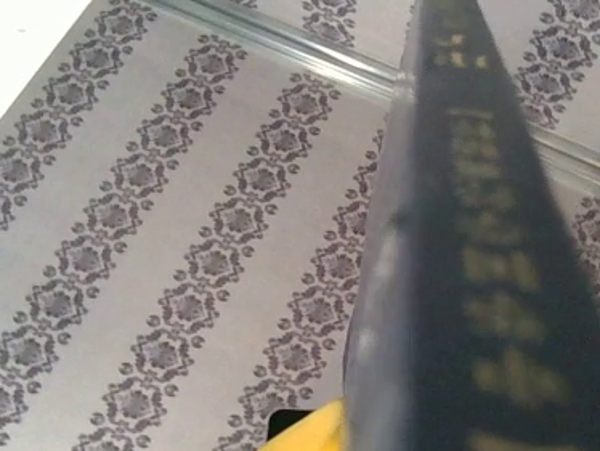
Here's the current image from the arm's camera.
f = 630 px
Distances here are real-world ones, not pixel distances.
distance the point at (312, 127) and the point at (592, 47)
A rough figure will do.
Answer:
Just about 34 cm.
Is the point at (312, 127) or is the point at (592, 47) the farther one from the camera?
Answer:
It would be the point at (312, 127).
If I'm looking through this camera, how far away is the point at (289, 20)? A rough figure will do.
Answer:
The point at (289, 20) sits about 83 cm away.
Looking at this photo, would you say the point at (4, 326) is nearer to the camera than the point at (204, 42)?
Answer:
yes
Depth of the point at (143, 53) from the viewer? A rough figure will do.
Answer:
Roughly 86 cm from the viewpoint.
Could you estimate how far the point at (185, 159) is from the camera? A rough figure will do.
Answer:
Approximately 80 cm.
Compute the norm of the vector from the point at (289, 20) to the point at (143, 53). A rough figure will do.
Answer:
Somewhere around 20 cm.
